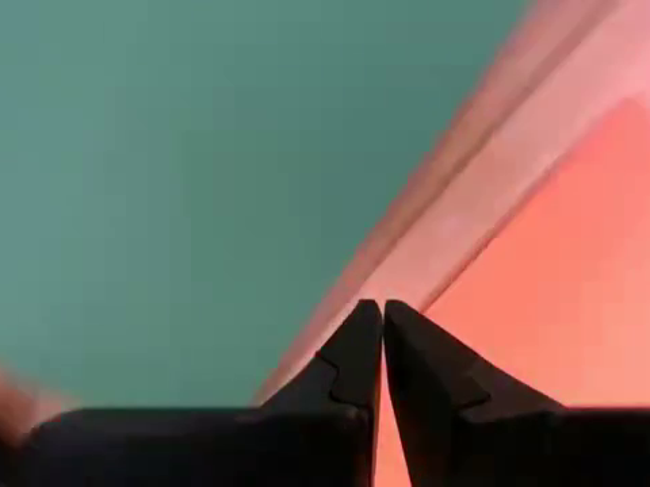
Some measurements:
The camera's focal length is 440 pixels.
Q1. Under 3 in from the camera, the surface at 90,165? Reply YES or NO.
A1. NO

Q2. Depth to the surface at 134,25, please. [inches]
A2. I'd say 4.8 in.

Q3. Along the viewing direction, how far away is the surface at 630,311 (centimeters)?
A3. Depth: 14.9 cm.

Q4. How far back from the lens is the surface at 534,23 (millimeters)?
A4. Maybe 120 mm.

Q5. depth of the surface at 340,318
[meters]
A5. Estimated at 0.153 m.

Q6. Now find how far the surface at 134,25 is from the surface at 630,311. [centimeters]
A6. Approximately 18.3 cm.

